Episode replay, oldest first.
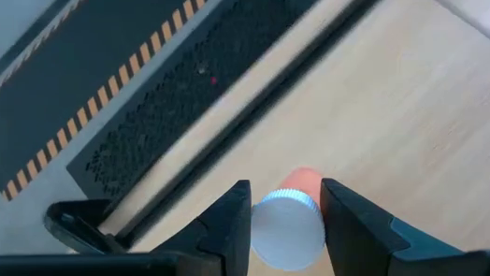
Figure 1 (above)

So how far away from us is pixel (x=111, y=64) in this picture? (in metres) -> 1.35m.
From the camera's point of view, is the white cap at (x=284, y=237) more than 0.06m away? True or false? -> True.
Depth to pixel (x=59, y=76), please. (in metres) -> 1.42m.
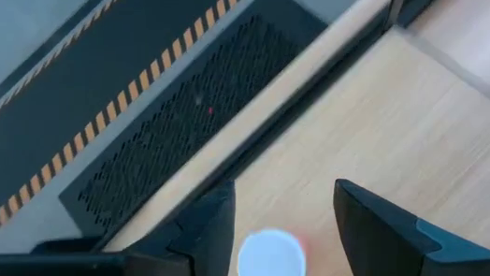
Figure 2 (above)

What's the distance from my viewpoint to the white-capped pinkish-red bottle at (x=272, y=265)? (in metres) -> 0.11m.
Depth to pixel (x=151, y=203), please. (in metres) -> 0.25m.
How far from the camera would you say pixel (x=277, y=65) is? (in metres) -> 0.56m.
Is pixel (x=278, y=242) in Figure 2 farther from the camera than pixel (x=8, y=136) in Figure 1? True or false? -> False.
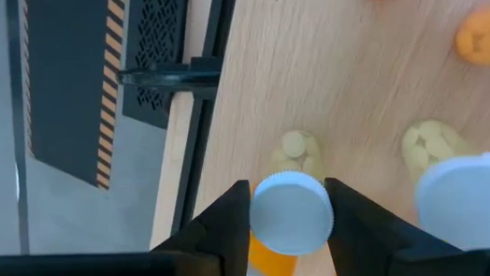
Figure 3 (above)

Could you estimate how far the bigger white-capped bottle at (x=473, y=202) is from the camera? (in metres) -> 0.07m.
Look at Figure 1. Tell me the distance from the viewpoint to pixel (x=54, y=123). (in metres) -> 1.39m.
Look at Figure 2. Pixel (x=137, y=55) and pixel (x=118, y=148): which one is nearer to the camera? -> Pixel (x=118, y=148).
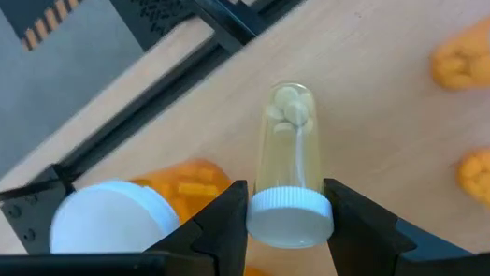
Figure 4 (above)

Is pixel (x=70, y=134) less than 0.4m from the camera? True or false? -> True.
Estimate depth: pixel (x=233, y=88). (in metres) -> 0.15m.
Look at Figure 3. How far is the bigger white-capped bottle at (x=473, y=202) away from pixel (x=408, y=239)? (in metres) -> 0.03m.
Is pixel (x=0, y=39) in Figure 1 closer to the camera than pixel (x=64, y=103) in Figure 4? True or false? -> False.
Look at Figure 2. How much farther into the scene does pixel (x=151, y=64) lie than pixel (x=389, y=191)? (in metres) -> 1.15m.
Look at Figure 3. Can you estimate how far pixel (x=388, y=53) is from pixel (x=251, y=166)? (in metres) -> 0.09m.
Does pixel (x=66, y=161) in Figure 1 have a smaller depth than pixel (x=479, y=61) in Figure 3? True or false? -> False.
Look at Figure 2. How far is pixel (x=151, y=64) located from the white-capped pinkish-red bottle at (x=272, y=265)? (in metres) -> 1.33m.
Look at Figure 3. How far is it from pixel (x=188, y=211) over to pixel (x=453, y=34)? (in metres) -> 0.19m.
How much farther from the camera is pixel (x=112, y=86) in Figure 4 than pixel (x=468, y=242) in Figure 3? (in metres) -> 0.14m.
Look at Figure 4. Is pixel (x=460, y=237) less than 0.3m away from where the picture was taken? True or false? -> True.
